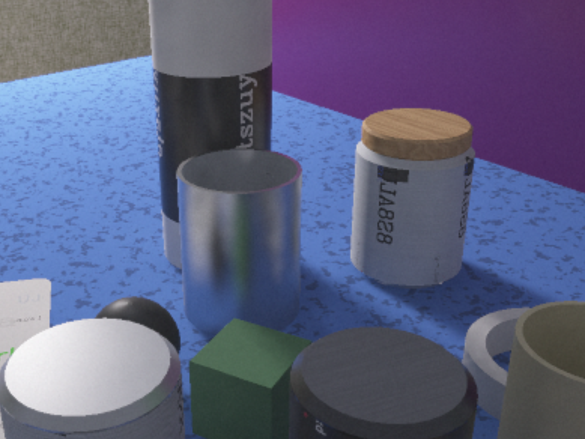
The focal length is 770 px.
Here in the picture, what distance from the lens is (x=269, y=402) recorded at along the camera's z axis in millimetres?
393

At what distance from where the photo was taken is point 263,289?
0.51 m

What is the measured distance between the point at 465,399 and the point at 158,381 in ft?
0.37

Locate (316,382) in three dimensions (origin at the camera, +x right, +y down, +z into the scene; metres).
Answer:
(0.008, 0.058, 0.277)

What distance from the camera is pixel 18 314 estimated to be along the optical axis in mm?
534

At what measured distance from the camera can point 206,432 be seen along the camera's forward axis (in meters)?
0.42

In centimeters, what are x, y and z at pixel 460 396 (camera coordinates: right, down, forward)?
(5.7, 6.0, 27.3)

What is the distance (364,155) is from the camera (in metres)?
0.56

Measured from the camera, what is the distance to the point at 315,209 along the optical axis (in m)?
0.71

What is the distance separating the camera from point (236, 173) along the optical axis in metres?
0.55

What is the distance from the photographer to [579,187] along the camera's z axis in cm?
75.0
